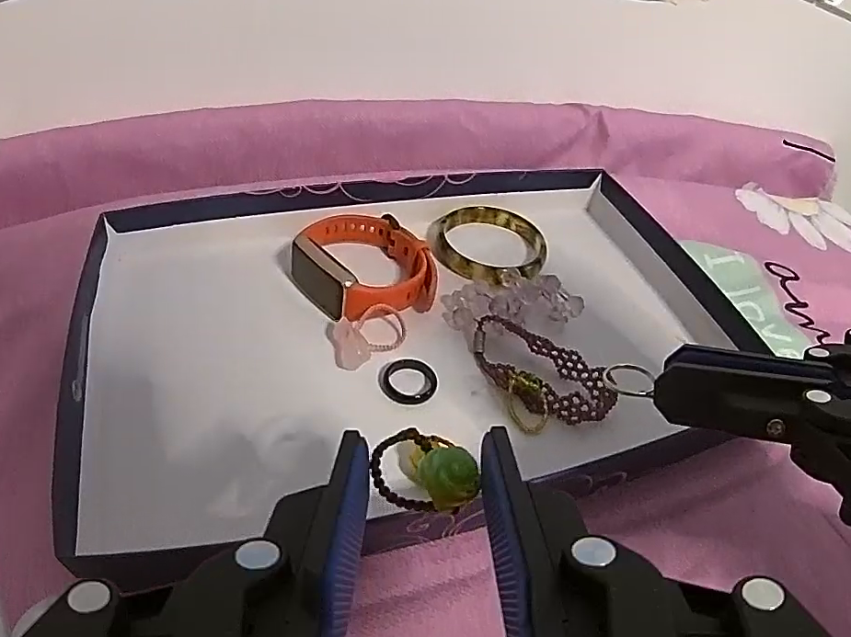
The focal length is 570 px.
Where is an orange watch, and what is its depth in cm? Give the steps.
Pixel: (321, 277)
Edges: (291, 267), (436, 267)
Span in pixels = 436 − 291 = 145 px
Real span ≈ 6.8 cm
Distance = focal length × real span / span in pixels = 570 × 6.8 / 145 = 26.7 cm
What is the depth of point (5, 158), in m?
0.280
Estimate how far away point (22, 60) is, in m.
0.264
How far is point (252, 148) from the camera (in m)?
0.333
